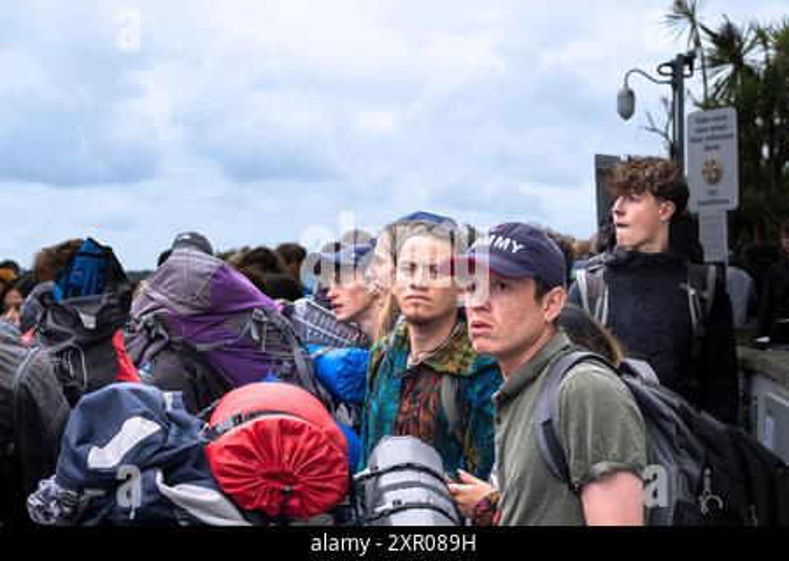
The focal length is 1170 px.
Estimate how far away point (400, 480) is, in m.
3.309
